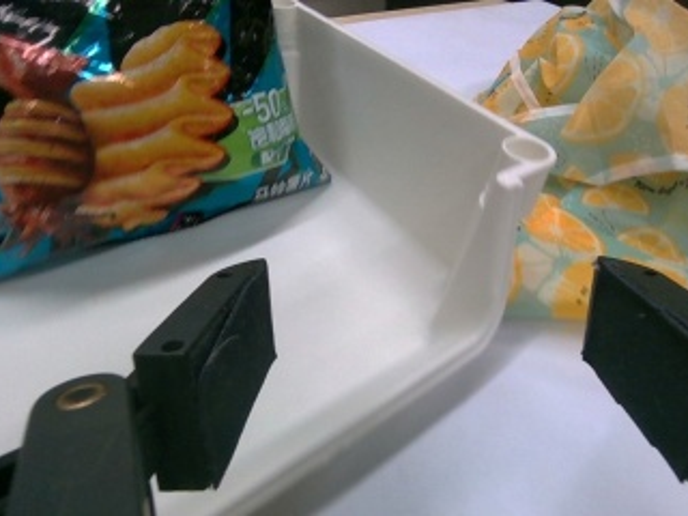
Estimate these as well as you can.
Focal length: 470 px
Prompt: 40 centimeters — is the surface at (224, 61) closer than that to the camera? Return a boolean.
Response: True

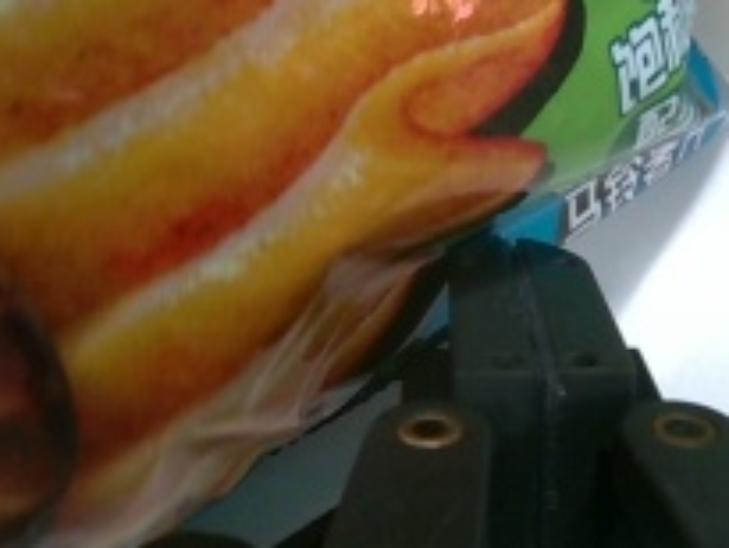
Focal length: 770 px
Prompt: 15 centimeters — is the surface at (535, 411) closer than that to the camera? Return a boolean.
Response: True

